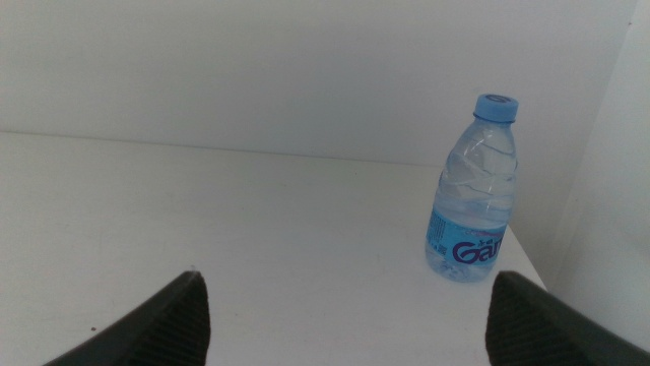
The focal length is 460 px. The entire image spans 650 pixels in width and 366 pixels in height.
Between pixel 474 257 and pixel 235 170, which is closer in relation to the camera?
pixel 474 257

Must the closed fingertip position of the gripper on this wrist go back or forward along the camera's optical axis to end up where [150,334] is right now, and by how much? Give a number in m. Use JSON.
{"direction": "back", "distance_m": 0.034}

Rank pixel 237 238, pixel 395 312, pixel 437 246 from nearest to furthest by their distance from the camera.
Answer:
pixel 395 312, pixel 437 246, pixel 237 238

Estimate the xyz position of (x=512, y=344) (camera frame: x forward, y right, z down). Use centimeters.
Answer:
(10.5, 4.4, 3.6)

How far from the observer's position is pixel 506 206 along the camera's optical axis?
385 millimetres

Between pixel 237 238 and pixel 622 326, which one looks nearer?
pixel 237 238

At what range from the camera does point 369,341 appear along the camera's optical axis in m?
0.345

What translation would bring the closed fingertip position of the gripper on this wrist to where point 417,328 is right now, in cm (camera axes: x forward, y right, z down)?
(24.2, 7.1, 8.0)

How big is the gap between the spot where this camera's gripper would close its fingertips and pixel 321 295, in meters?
0.275

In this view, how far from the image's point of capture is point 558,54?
0.556 meters

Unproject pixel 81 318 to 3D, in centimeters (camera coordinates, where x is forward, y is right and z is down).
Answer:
(34.1, -17.5, 9.9)

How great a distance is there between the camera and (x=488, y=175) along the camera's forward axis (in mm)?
366

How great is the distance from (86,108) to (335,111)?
0.335 metres

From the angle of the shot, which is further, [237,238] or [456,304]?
[237,238]

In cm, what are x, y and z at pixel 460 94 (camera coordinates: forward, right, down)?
(58.6, 18.1, -11.6)

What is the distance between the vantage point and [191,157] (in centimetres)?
61.0

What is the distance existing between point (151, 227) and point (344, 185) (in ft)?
0.769

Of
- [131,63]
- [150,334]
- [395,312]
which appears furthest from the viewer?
[131,63]

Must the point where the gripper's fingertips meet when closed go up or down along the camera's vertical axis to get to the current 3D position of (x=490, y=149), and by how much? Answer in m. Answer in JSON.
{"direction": "up", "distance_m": 0.060}

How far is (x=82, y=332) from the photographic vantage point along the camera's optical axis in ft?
1.080

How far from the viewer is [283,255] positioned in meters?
0.432

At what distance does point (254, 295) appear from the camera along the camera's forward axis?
1.248ft

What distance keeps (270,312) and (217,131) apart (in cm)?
33.1

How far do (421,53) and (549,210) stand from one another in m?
0.300

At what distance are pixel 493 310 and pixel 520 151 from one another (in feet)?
1.831

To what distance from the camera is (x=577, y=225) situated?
1.964 ft

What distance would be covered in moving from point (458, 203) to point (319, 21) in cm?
29.6
